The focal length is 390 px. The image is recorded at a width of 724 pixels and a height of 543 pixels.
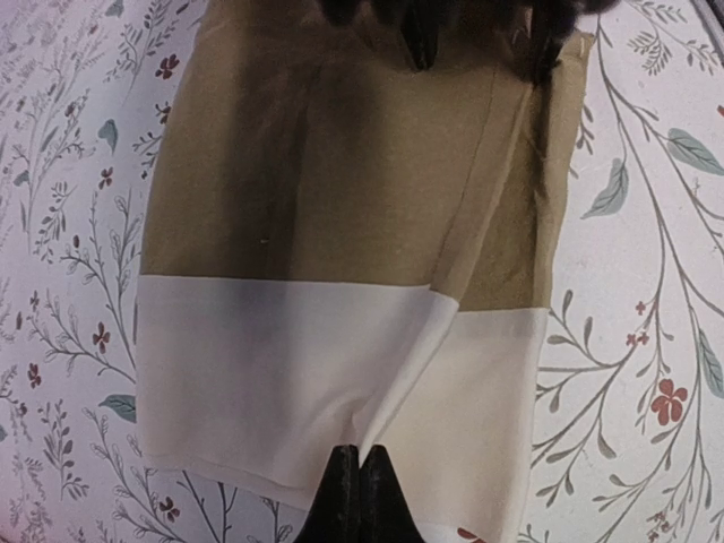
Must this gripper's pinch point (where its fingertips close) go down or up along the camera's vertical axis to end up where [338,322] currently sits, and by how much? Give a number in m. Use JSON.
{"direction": "up", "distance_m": 0.033}

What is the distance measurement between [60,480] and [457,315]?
23.8 centimetres

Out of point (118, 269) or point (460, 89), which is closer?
point (460, 89)

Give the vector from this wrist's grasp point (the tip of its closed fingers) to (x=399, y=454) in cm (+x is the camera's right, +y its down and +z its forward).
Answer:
(1.3, 0.9, 2.1)

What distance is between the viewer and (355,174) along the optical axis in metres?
0.128

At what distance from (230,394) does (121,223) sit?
3.99 inches

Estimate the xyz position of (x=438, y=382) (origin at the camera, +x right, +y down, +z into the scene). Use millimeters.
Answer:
(25, 37, 115)

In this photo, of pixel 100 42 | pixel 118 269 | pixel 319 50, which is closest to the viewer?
pixel 319 50

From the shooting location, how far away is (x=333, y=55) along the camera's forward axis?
137mm

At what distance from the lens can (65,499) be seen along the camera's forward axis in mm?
154

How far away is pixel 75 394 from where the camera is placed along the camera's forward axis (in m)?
0.158

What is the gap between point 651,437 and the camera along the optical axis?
0.318ft

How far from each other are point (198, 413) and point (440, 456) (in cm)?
9.0

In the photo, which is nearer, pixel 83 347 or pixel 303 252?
pixel 303 252

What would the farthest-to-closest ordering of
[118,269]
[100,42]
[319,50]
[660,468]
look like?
[100,42] → [118,269] → [319,50] → [660,468]

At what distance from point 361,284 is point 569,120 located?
9.3cm

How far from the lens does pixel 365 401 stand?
4.63 inches

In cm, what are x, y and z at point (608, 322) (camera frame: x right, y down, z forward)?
(8.2, 1.9, 10.8)

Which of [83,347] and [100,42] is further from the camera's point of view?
[100,42]

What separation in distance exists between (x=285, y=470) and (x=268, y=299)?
61 mm

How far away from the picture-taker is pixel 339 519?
61 millimetres

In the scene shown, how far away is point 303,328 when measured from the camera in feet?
0.413

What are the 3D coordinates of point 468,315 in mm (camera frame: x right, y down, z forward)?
(34, 15, 116)

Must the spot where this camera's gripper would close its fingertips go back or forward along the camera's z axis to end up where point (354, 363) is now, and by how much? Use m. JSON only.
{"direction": "forward", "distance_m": 0.026}

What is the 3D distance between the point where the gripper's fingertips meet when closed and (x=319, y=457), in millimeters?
30

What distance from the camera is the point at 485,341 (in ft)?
0.373

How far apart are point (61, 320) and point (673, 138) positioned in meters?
0.300
